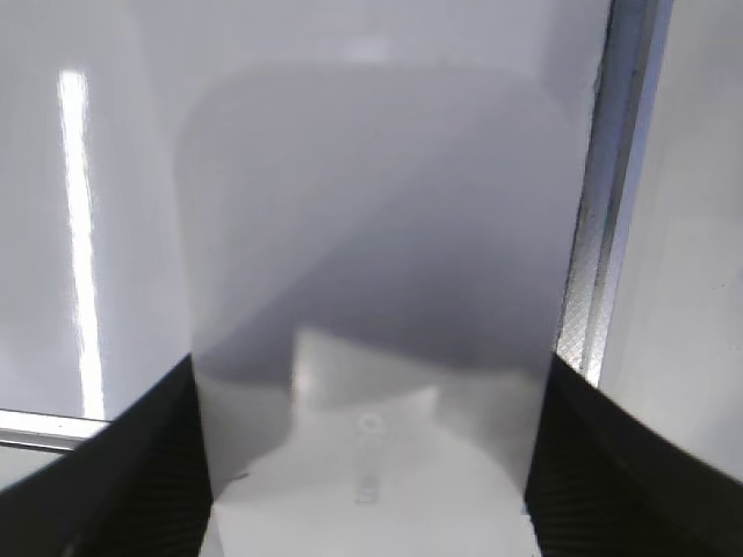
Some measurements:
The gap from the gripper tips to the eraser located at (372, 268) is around 32 millimeters.
